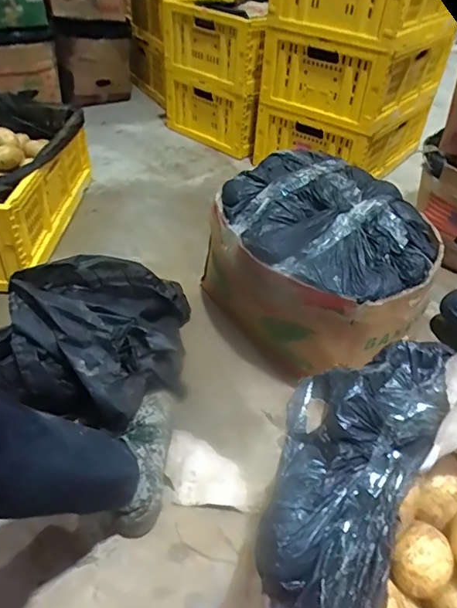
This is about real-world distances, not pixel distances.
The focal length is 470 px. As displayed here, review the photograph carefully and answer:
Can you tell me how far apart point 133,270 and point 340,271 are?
1.362 feet

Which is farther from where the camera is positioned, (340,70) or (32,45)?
(32,45)

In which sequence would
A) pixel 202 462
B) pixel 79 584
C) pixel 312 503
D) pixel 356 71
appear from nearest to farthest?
pixel 312 503 → pixel 79 584 → pixel 202 462 → pixel 356 71

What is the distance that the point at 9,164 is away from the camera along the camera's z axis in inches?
49.96

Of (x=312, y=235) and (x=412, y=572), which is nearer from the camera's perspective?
(x=412, y=572)

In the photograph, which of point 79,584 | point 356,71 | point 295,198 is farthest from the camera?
point 356,71

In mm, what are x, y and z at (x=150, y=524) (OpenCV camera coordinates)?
(-115, 327, 694)

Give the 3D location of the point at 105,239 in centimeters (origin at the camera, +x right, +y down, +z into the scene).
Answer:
(-34.8, -18.4, 133.8)

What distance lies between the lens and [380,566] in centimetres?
36.9

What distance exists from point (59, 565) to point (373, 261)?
26.31 inches

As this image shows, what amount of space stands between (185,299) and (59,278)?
0.31m

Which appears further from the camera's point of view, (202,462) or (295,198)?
(295,198)

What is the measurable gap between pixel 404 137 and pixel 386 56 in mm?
504

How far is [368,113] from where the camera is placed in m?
1.34

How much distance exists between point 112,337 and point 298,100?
3.385 ft

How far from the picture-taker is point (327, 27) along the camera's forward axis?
1.31 meters

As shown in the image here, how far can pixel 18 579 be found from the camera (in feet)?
2.15

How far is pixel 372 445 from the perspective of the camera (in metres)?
0.44

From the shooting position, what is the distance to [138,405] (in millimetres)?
800

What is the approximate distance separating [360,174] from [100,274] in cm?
56.1

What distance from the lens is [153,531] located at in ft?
2.31

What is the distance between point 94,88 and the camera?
177.8cm

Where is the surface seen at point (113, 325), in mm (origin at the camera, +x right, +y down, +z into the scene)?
(-207, 39, 849)
